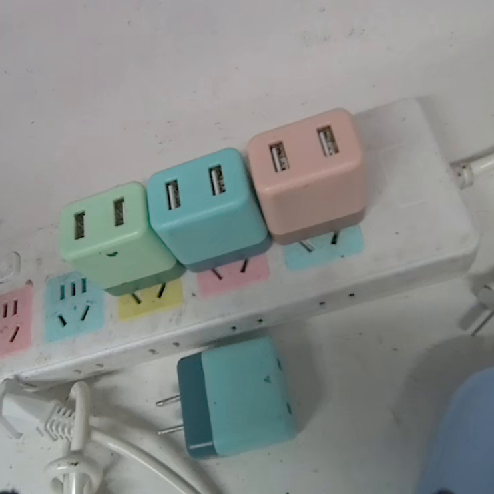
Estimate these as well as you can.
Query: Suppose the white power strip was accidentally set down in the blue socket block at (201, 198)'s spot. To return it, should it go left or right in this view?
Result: left
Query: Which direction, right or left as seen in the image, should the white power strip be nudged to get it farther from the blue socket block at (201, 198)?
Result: left
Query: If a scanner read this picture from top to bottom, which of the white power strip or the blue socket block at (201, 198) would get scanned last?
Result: the white power strip
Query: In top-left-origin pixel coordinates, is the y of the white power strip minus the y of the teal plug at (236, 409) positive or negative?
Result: negative
